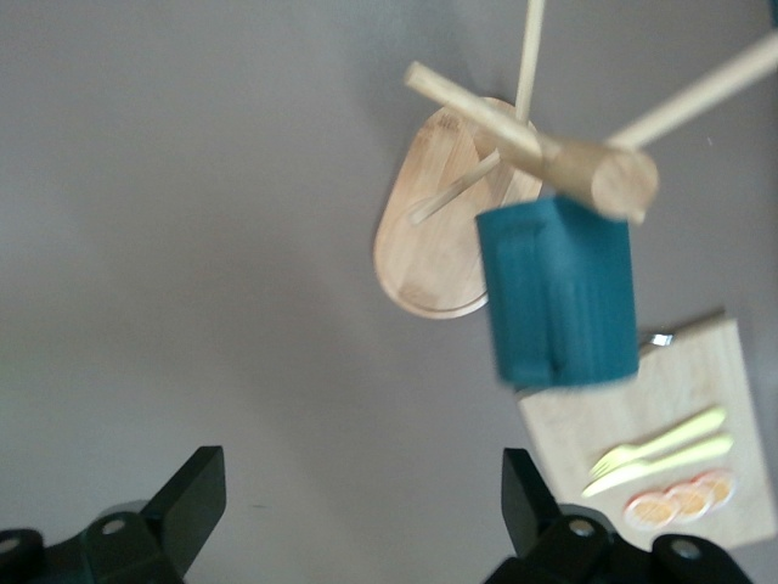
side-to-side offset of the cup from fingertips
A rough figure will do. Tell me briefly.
From here, 9 cm to the right.

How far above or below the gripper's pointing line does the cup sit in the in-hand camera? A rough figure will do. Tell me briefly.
About 7 cm up.

